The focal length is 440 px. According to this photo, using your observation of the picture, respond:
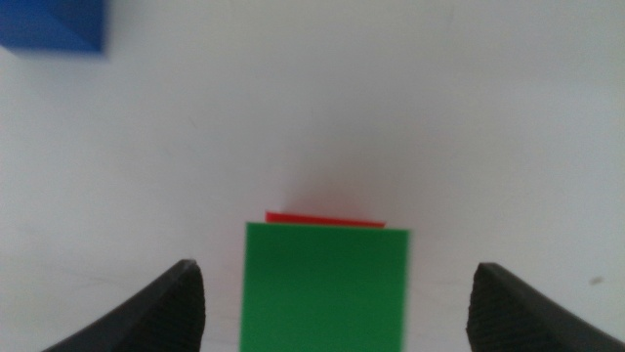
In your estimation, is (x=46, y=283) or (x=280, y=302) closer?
(x=280, y=302)

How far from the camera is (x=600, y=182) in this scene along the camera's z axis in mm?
236

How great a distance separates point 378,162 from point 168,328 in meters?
0.162

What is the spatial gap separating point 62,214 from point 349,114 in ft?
0.531

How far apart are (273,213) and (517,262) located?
13.0 cm

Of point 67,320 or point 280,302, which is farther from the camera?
point 67,320

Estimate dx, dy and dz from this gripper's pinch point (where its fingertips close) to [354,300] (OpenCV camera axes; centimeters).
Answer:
(0.8, 0.6, 2.0)

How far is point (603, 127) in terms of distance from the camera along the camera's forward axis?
0.238 meters

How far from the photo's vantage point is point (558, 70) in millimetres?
241

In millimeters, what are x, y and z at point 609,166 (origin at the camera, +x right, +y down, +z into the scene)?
(162, -6, 236)

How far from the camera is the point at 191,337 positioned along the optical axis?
113 millimetres

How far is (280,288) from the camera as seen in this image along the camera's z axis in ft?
0.454

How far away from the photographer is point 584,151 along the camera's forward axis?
23.7cm

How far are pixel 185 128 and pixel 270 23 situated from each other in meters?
0.074

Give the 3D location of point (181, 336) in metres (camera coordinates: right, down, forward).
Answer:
(-0.030, 0.038, 0.106)

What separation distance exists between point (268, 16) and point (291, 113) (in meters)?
0.056

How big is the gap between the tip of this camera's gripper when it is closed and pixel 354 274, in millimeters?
22

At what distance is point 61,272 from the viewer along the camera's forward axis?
0.233 metres

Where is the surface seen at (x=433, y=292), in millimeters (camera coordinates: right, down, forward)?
(66, 60, 231)

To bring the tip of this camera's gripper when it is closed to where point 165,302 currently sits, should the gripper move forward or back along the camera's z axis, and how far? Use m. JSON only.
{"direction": "back", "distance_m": 0.023}

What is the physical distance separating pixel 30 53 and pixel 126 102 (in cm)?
6.0

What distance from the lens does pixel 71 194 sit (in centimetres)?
23.6

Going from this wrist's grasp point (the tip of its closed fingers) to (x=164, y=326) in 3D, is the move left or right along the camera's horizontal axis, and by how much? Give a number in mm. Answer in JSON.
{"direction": "left", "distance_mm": 38}

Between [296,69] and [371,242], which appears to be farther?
[296,69]

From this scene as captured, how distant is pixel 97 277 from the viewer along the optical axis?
23.3 centimetres
